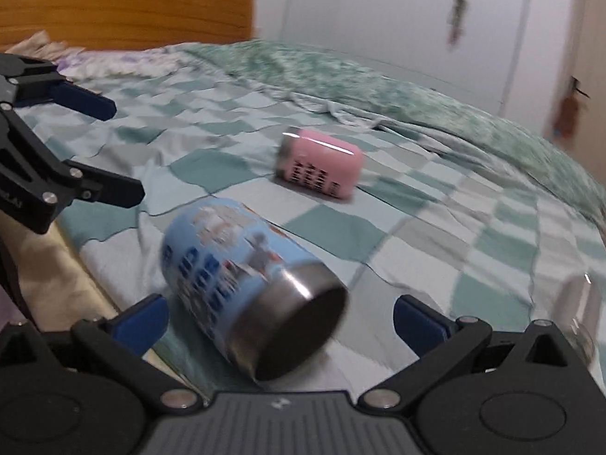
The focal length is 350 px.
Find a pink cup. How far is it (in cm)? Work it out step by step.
Position in the image: (318, 162)
Endpoints: (279, 148), (359, 175)
Size in the image = sqrt((359 - 279)^2 + (175 - 148)^2) = 84 px
Actual size: about 11.6 cm
Depth = focal length * actual size / size in the image = 350 * 11.6 / 84 = 48.3 cm
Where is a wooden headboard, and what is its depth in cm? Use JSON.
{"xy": [96, 0], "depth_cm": 119.9}
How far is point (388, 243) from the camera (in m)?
0.387
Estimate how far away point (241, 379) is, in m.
0.191
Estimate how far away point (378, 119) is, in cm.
98.7
